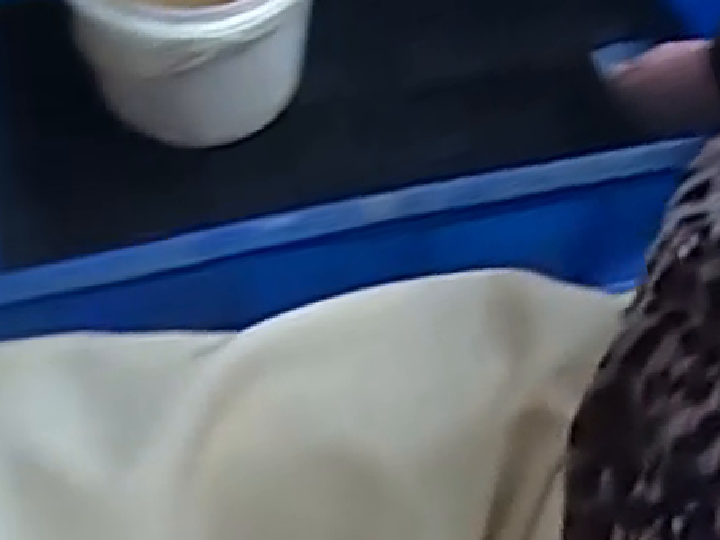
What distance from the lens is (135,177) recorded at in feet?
2.582

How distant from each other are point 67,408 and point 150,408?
1.15 inches

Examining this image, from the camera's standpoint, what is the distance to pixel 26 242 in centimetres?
77.1

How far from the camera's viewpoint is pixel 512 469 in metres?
0.430

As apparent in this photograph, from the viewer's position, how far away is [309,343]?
0.465 m

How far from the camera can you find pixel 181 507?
41.6 centimetres

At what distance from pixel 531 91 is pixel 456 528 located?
0.485 metres

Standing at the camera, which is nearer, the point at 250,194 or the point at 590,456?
the point at 590,456

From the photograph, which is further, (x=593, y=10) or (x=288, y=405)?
(x=593, y=10)

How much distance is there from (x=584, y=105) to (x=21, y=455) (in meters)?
0.514

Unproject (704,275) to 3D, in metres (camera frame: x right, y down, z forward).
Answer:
(0.068, 0.000, 0.250)

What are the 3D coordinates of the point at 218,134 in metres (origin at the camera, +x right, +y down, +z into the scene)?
(-0.092, -0.088, 0.770)

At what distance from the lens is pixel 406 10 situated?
0.859 metres

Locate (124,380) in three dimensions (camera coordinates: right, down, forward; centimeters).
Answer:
(-8.5, 4.0, 43.1)

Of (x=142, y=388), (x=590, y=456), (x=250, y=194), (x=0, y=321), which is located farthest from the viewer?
(x=250, y=194)

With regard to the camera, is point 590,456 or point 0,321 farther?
point 0,321

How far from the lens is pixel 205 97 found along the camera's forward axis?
0.721 metres

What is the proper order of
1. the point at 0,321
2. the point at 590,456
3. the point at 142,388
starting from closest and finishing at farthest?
the point at 590,456, the point at 142,388, the point at 0,321

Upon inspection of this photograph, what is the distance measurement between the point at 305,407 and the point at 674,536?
0.726 feet

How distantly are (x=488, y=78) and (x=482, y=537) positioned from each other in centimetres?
49.2

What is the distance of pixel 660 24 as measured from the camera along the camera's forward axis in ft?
2.804

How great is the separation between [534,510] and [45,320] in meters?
0.255

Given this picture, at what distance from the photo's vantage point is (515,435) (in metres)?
0.430
